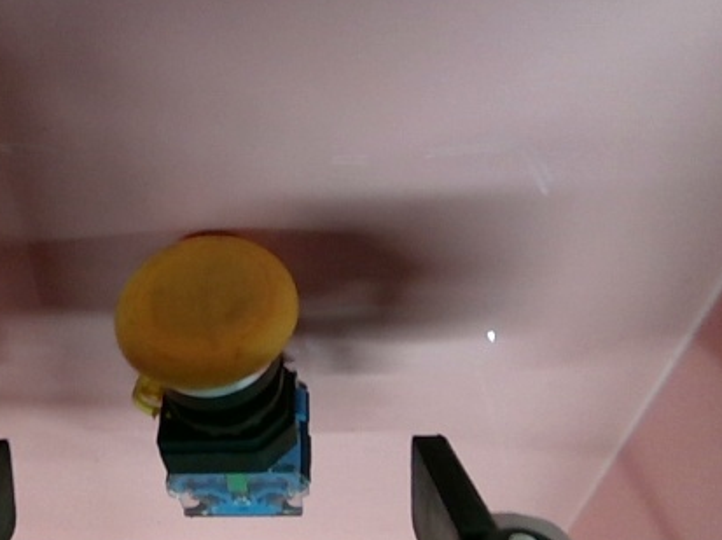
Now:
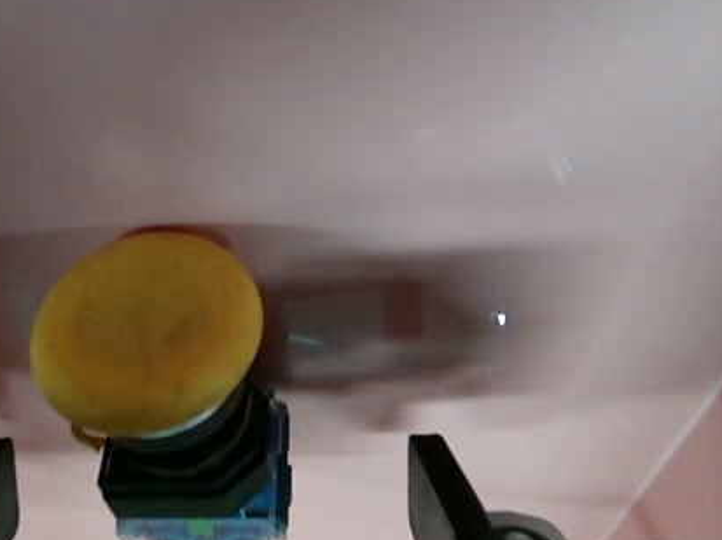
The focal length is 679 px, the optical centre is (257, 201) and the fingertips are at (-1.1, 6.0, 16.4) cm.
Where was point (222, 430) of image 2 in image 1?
[262, 394]
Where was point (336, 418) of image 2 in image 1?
[349, 397]
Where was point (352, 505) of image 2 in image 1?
[361, 479]
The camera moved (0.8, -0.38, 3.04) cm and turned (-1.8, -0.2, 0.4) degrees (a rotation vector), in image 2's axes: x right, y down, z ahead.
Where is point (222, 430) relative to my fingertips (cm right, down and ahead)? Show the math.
Match in image 1: (262, 394)
Lens distortion: small
Corrected for the turn = (262, 394) rotated by (1.8, 0.2, -0.4) degrees = (266, 371)
Shift in y = 371 - 430 = -59 px
Pixels from centre = 371 - 201 = 170 px
Depth = (focal length * move down - pixels from centre * move ahead) / shift = (679 * (-0.38) - 170 * 3.04) / (-59) = (-258.02 - 516.8) / (-59) = -774.82 / (-59) = 13.1 cm
Right of the camera = (x - centre x) * depth / focal length = (222 - 257) * 13.1 / 679 = -0.7 cm
Down from the camera = (y - centre y) * depth / focal length = (430 - 201) * 13.1 / 679 = 4.4 cm
From the fingertips = (right, down, depth) - fingertips = (-0.7, 4.4, 13.1) - (-1.1, 6.0, 16.4) = (0.4, -1.6, -3.3) cm
Between the fingers? no
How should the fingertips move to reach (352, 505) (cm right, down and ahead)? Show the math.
Match in image 1: (361, 479)
Lens distortion: small
Corrected for the turn = (361, 479) rotated by (1.8, 0.2, -0.4) degrees = (364, 454)
Shift in y = 454 - 505 = -51 px
Pixels from centre = 454 - 201 = 253 px
Depth = (focal length * move down - pixels from centre * move ahead) / shift = (679 * (-0.38) - 253 * 3.04) / (-51) = (-258.02 - 769.12) / (-51) = -1027.14 / (-51) = 20.1 cm
Right of the camera = (x - centre x) * depth / focal length = (352 - 257) * 20.1 / 679 = 2.8 cm
Down from the camera = (y - centre y) * depth / focal length = (505 - 201) * 20.1 / 679 = 9.0 cm
From the fingertips = (right, down, depth) - fingertips = (2.8, 9.0, 20.1) - (-1.1, 6.0, 16.4) = (3.9, 3.0, 3.7) cm
Between the fingers? no
